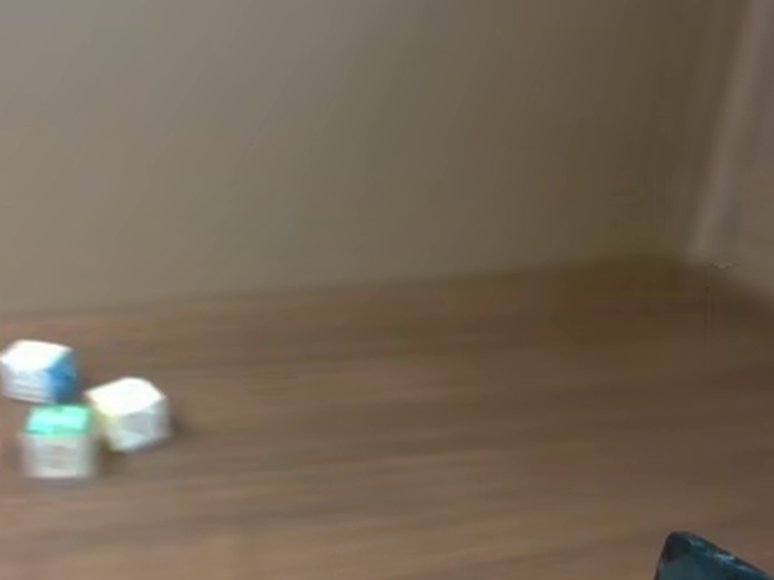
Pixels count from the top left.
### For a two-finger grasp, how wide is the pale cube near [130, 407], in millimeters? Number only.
38

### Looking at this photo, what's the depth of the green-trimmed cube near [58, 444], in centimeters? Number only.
41.6

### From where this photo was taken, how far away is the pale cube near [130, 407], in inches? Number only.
17.3

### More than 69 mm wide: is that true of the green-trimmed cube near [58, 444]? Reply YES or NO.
NO.

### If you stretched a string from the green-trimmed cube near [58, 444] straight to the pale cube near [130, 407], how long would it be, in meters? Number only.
0.046

